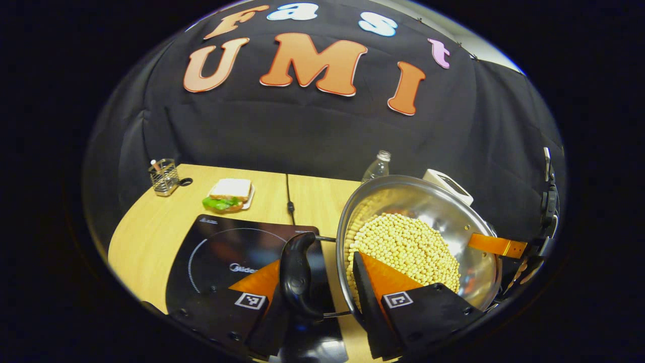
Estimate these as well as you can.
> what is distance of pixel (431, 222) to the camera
23.2 cm.
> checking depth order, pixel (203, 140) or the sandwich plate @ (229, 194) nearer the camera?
The sandwich plate @ (229, 194).
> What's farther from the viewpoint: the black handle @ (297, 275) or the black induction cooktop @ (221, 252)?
The black induction cooktop.
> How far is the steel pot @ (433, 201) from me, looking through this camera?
22.6 cm.
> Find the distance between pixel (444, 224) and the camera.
22.3 cm.
